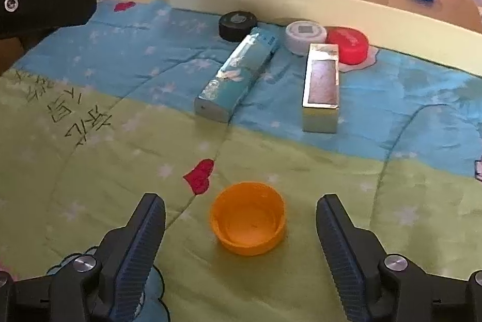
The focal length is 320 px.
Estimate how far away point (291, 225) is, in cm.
12.9
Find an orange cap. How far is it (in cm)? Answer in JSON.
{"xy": [247, 216], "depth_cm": 12.9}
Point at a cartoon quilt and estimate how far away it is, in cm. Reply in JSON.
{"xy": [468, 174], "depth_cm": 13.4}
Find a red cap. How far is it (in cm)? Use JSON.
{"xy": [353, 46], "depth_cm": 20.0}
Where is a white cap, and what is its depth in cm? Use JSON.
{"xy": [305, 32], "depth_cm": 21.3}
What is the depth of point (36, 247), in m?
0.124
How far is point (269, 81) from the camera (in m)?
0.197
